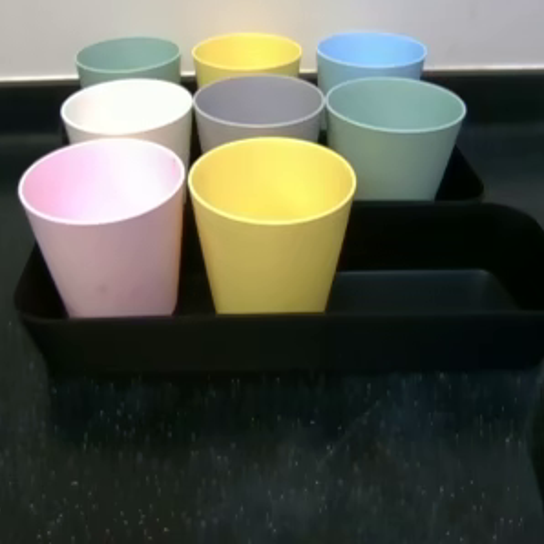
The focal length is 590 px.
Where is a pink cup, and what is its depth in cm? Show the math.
Pixel: (94, 254)
Opposite edges: (31, 228), (181, 228)
Size in pixels = 181 - 31 = 150 px
Actual size ≈ 7.2 cm
Depth = focal length * actual size / size in pixels = 590 * 7.2 / 150 = 28.3 cm
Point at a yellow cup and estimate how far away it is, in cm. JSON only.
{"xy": [272, 185], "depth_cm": 34.0}
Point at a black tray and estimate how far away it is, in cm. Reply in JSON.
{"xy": [459, 291], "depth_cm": 35.1}
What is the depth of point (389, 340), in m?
0.29
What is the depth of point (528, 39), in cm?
55.7
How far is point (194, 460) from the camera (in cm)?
26.6
